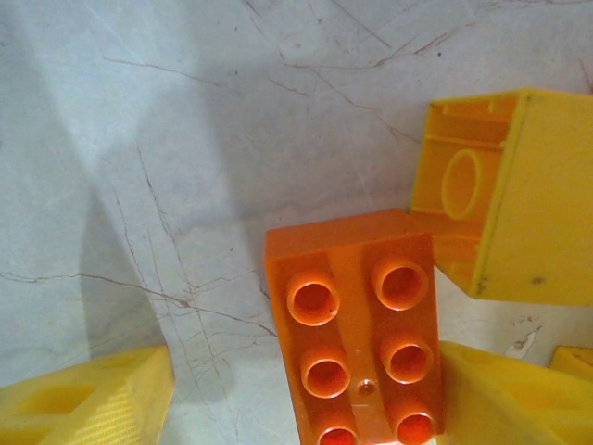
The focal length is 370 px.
is the camera less than 0.03 m away from the yellow brick near [505, 195]
Reply YES or NO.
=> NO.
depth from camera for the orange brick near [351, 278]
Answer in a sentence.
=> The photo places the orange brick near [351, 278] at a depth of 0.068 m.
How far is the table near [140, 139] located from the orange brick near [351, 278]? Answer in a sentence.
=> As the crow flies, the table near [140, 139] to the orange brick near [351, 278] is 0.053 m.
Along the viewing direction, how far away is the table near [140, 139]? Answer in a sentence.
=> The camera sees the table near [140, 139] at a depth of 0.078 m.
How far does the spot at pixel [327, 305] sit from the yellow brick near [505, 195]? Reply in plain English.
=> Straight-line distance, the yellow brick near [505, 195] to the spot at pixel [327, 305]: 0.034 m.
i need the depth for the spot at pixel [283, 17]
Answer in a sentence.
=> The distance between the camera and the spot at pixel [283, 17] comes out to 0.073 m.
What's the straight distance from the spot at pixel [227, 120] over to the spot at pixel [379, 394]? Answer in a sentence.
=> Between the spot at pixel [227, 120] and the spot at pixel [379, 394], the distance is 0.065 m.
I'd like the distance from the camera to the spot at pixel [163, 407]. Answer in a sentence.
=> The distance between the camera and the spot at pixel [163, 407] comes out to 0.088 m.
